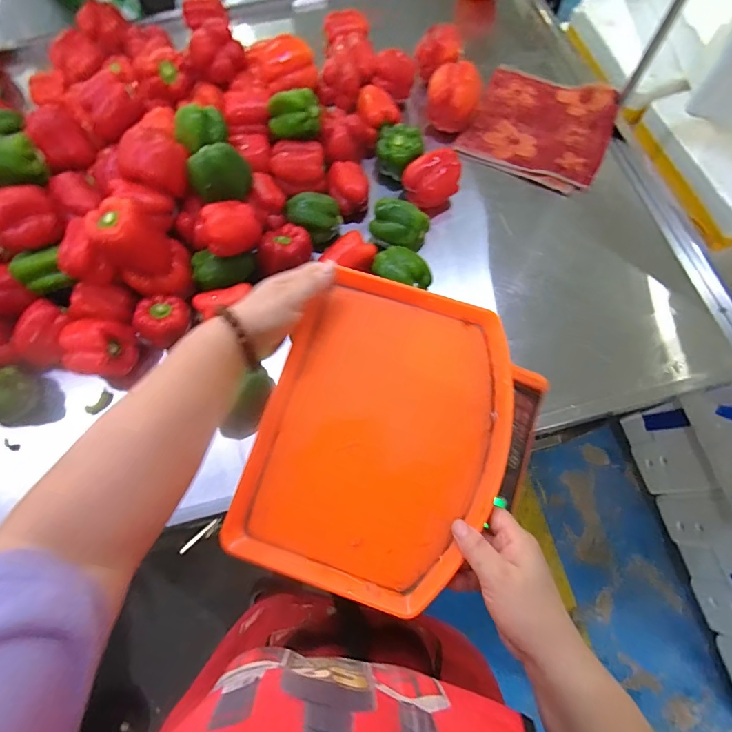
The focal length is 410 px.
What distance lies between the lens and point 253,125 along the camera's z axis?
71.6cm

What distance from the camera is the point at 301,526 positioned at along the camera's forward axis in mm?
375

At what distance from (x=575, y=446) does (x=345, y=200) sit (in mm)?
1072

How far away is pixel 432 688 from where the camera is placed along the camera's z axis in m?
0.281

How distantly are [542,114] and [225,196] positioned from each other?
643 mm

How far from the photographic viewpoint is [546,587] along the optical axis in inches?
12.23

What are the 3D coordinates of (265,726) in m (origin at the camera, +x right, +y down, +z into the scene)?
(-0.051, 0.183, 0.206)

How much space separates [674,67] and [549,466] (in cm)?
109.6

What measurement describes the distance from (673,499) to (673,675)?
491mm

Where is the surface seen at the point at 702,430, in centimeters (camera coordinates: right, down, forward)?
(76.0, 14.5, 91.4)

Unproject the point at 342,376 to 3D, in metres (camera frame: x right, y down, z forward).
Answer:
(-0.024, 0.011, 0.402)

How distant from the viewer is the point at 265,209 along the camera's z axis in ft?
2.110

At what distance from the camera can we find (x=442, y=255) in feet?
2.312

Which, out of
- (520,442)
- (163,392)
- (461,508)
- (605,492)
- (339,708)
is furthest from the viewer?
(605,492)

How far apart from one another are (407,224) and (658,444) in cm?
96.0

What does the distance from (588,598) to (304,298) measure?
1.307 m

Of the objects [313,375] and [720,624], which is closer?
[313,375]

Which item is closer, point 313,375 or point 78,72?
point 313,375

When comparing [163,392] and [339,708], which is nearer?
[339,708]

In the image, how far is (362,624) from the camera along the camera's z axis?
40.9 cm

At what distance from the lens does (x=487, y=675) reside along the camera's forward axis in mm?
486

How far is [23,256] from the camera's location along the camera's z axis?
574 mm

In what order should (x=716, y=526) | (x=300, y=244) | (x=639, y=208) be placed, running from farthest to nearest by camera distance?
(x=716, y=526)
(x=639, y=208)
(x=300, y=244)
